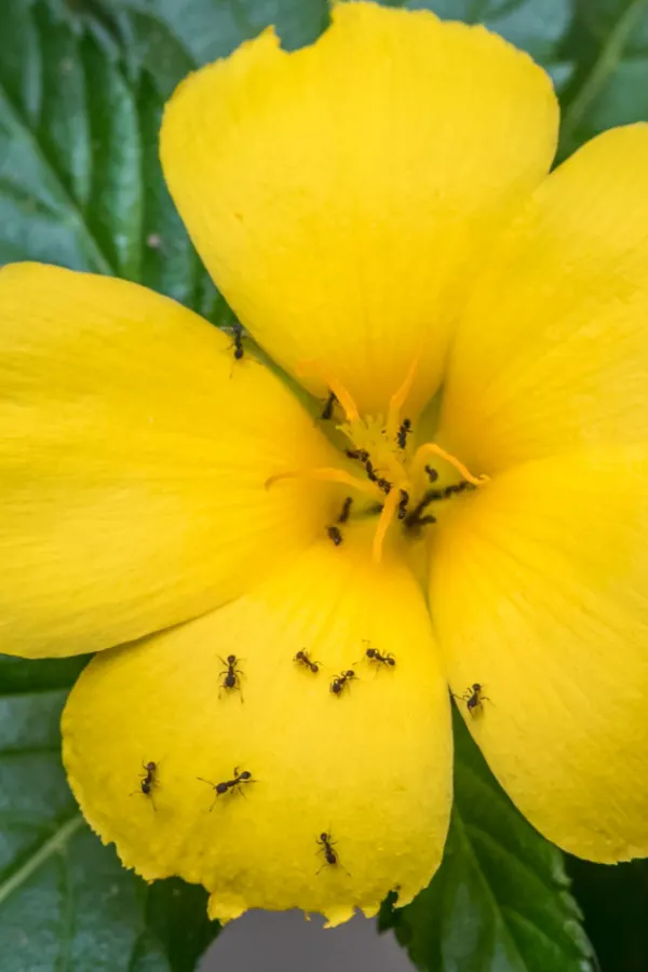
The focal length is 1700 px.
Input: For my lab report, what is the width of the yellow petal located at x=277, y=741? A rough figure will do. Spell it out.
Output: one inch
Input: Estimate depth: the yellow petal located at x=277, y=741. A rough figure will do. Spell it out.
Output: four inches
